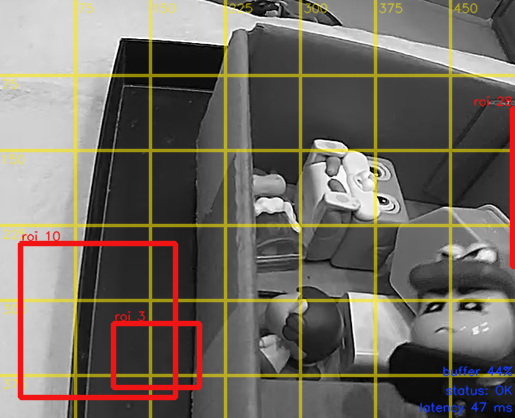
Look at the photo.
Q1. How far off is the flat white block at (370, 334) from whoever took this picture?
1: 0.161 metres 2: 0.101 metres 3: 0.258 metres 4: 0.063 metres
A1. 3: 0.258 metres

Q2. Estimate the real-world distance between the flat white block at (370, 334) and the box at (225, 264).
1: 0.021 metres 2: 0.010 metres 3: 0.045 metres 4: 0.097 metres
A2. 4: 0.097 metres

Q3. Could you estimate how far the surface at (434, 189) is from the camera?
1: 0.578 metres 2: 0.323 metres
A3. 2: 0.323 metres

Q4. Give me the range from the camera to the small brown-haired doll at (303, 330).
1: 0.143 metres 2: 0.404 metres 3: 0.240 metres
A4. 3: 0.240 metres

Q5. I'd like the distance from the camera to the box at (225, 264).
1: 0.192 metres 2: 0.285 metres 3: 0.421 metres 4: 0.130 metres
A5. 1: 0.192 metres

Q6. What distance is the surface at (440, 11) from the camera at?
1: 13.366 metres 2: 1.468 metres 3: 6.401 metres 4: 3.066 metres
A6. 2: 1.468 metres

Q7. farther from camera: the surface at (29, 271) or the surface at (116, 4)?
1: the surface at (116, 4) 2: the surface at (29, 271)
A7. 1: the surface at (116, 4)

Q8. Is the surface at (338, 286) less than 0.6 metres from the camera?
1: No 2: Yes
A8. 2: Yes

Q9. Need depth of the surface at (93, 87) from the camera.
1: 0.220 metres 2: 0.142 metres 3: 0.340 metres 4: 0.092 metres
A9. 3: 0.340 metres

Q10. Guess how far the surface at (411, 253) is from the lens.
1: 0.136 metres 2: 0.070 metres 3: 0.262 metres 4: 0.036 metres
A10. 3: 0.262 metres

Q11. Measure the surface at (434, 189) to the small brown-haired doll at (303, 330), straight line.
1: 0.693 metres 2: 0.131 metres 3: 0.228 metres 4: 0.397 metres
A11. 2: 0.131 metres

